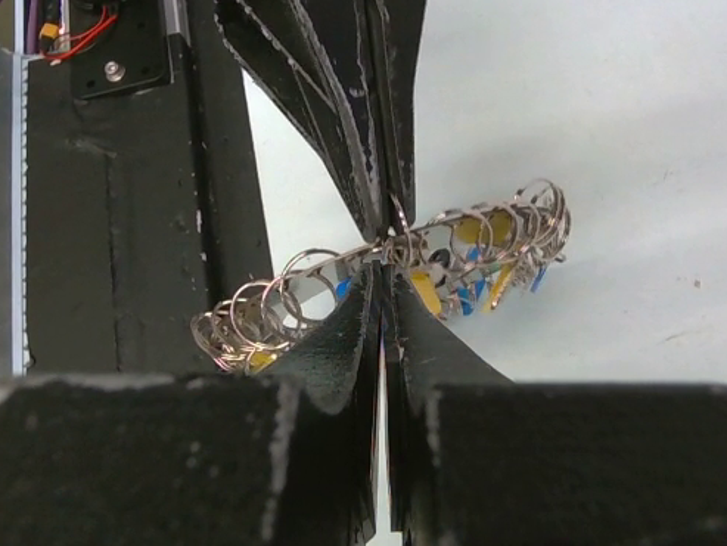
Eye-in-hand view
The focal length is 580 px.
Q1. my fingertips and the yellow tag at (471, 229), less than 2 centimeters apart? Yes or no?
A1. No.

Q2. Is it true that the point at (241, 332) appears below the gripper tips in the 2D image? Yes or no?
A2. Yes.

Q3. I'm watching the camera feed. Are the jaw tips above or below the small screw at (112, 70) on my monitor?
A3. In the image, the jaw tips are below the small screw at (112, 70).

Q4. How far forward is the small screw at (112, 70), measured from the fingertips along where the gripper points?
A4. About 25.8 centimeters, forward only.

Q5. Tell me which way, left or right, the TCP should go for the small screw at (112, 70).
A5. left

